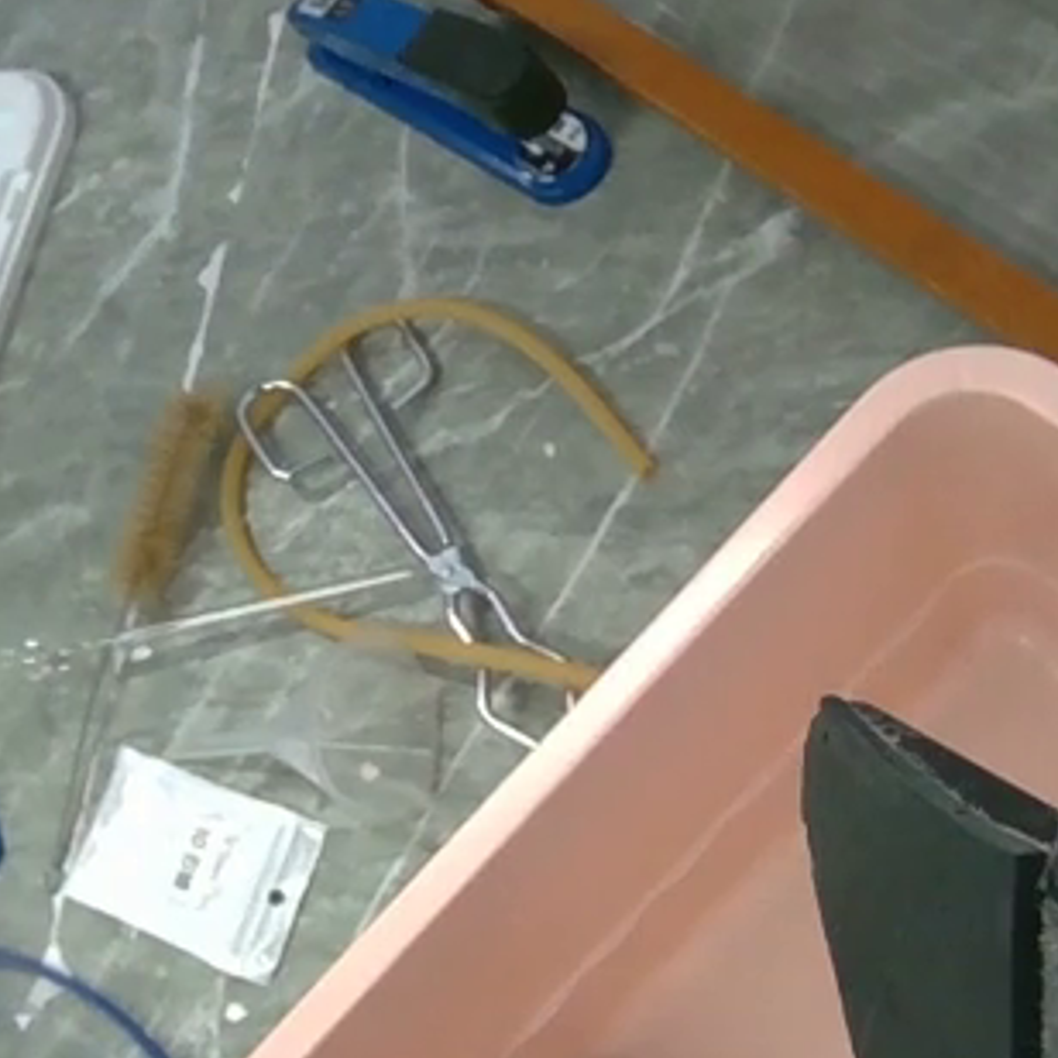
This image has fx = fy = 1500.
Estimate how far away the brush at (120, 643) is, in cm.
59.0
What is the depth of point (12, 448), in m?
0.641
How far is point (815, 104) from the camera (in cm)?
53.4
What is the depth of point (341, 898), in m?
0.517
